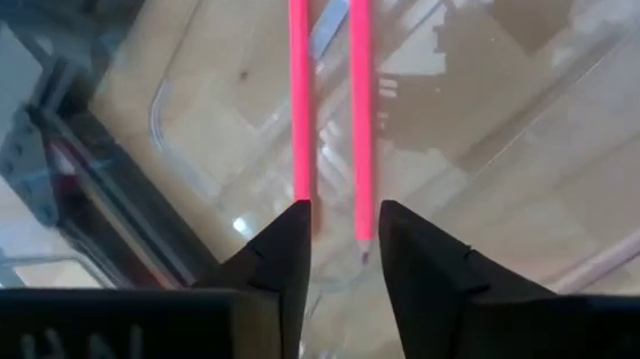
1. Is the bright pink-red stick at (364, 187) right of the gripper or left of it?
right
